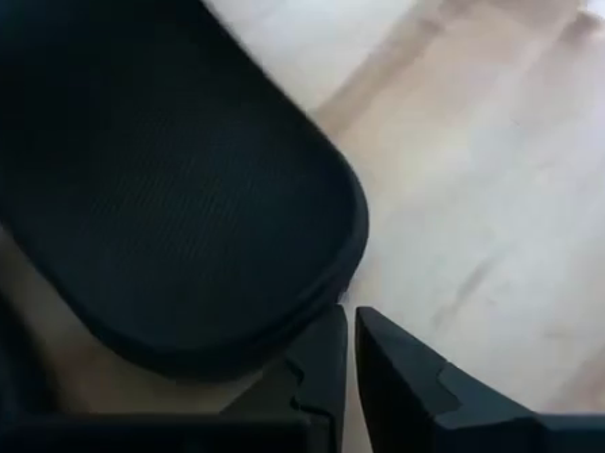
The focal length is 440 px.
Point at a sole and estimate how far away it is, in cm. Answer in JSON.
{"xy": [130, 189], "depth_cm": 11.6}
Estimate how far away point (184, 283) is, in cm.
10.7
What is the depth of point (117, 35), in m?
0.139
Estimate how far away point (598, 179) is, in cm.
16.1
